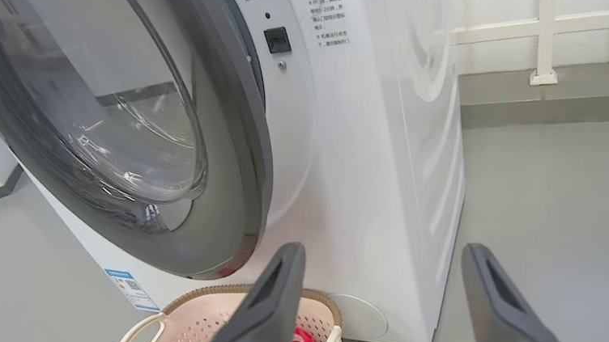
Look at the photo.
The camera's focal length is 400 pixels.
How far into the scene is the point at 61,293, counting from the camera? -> About 107.3 cm.
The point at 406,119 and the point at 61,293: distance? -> About 102.8 cm.
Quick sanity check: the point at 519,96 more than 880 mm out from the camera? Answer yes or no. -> Yes.
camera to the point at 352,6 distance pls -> About 34.8 cm.
